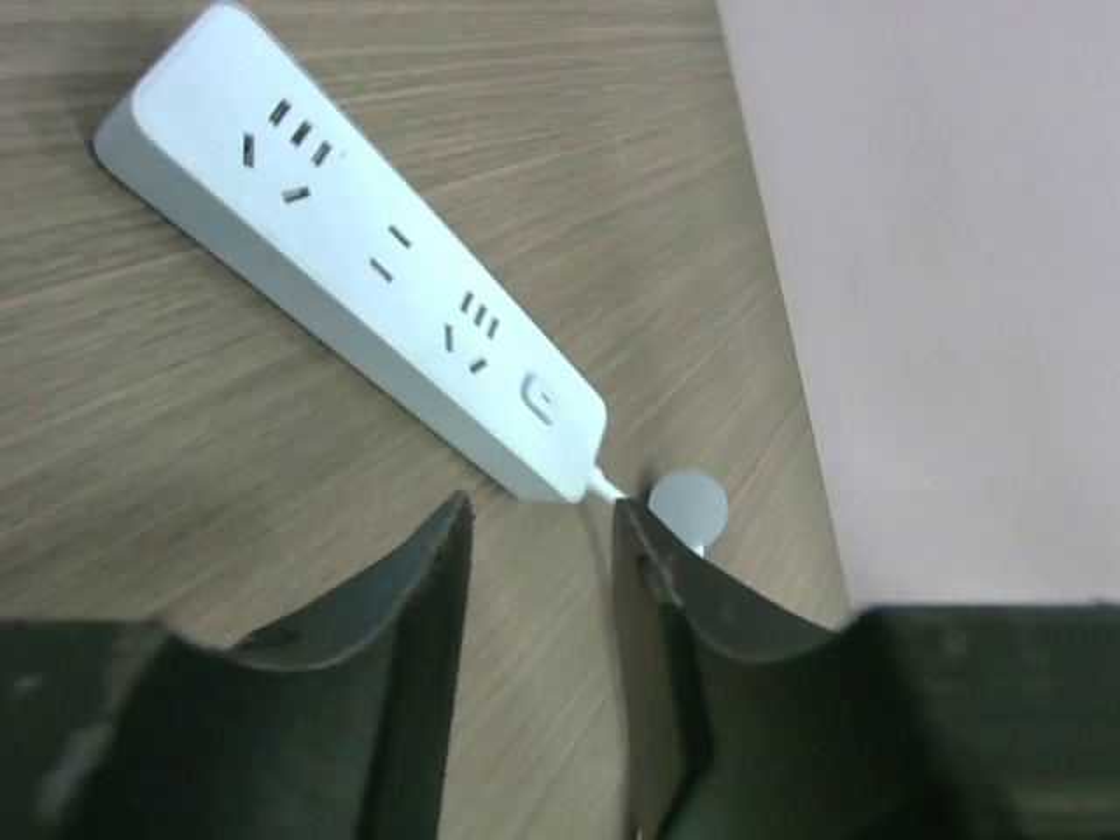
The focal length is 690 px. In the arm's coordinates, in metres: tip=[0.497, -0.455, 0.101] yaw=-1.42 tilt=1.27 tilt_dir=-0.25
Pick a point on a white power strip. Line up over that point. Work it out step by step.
White power strip: at (228, 139)
Going straight down, the gripper lands at: (332, 521)
Offset right in the image ≈ -0.053 m
Offset up in the image ≈ 0.081 m
Image right, in the arm's axes = (cos(yaw), sin(yaw)) = (cos(-1.42), sin(-1.42)) = (0.150, -0.989)
Image up, in the arm's axes = (-sin(yaw), cos(yaw)) = (0.989, 0.150)
Move = offset right * image right + offset up * image up = -0.053 * (0.150, -0.989) + 0.081 * (0.989, 0.150) = (0.072, 0.065) m
Goal = tip + move = (0.497, -0.455) + (0.072, 0.065) = (0.569, -0.390) m
Length of the move = sqrt(0.072^2 + 0.065^2) = 0.097 m
Lined up to begin with (within 0.02 m)? 0.097 >= 0.02, so no
